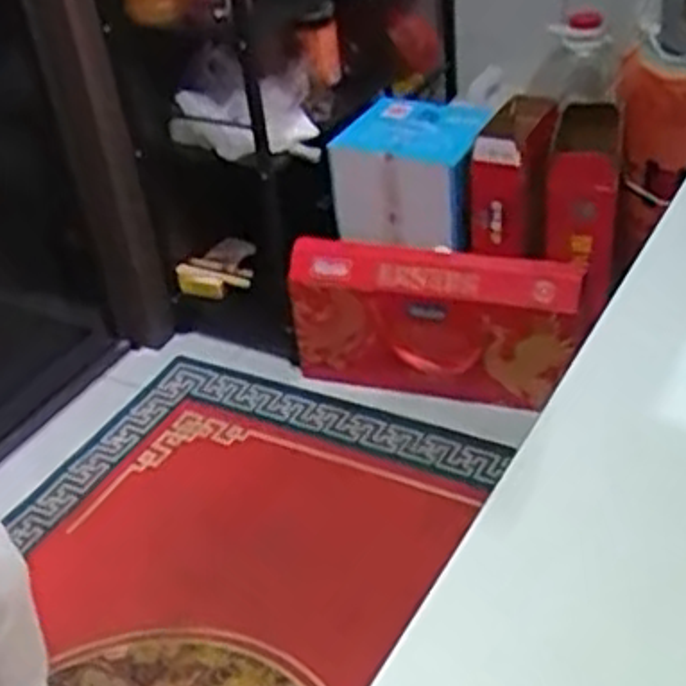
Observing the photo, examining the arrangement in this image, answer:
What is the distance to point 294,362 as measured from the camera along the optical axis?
83.05 inches

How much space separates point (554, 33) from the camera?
6.734ft

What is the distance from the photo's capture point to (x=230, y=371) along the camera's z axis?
2.163 metres

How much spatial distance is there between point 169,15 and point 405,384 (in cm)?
78.2

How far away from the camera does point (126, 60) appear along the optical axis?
1.905 m

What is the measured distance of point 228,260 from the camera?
212.4 centimetres

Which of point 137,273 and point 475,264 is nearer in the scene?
point 475,264

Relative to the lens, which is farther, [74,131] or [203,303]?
[203,303]

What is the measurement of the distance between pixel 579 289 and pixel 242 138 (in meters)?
0.662

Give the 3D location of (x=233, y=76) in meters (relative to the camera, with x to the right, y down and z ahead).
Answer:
(-0.189, -0.461, 1.857)

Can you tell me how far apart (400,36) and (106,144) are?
61.2 centimetres

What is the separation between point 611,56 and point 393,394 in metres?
0.750

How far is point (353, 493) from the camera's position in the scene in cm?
193.8

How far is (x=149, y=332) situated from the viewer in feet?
7.300

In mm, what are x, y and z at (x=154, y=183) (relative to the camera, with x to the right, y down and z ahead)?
(-363, -305, 2052)

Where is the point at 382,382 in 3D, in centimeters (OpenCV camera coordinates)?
(7.8, 7.8, 204.0)

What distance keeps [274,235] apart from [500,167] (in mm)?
450

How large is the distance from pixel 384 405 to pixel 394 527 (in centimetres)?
26.9

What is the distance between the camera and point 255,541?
1938 millimetres

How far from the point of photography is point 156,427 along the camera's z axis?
2081 millimetres
